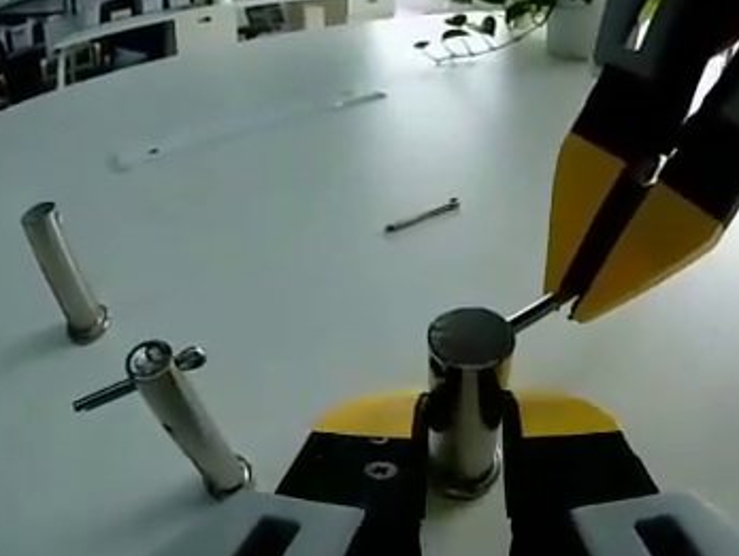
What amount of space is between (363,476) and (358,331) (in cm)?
11.7

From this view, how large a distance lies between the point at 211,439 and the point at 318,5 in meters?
3.701

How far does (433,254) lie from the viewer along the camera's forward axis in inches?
9.17

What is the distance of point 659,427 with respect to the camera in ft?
0.445

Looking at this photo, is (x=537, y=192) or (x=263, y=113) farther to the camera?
(x=263, y=113)

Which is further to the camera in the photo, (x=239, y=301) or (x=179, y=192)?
(x=179, y=192)

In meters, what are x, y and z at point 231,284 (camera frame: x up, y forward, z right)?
(-0.005, 0.224, -0.071)

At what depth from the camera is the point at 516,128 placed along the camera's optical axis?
0.370 meters

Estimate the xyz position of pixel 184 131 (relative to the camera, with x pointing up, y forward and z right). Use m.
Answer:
(0.138, 0.415, -0.194)

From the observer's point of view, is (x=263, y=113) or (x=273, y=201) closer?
(x=273, y=201)

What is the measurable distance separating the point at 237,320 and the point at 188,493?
0.087 m

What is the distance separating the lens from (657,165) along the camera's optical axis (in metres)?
0.100

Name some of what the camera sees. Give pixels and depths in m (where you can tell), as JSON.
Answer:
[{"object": "fitted pin", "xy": [184, 416], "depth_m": 0.106}, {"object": "bare pin", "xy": [62, 273]}, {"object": "spare cotter pin", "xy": [422, 218], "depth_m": 0.260}]

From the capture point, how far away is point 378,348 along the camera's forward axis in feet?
0.610

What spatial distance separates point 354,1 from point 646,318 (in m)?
3.344

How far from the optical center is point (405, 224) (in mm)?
256

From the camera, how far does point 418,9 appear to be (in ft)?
10.957

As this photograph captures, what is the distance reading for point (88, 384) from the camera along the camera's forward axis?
6.72 inches
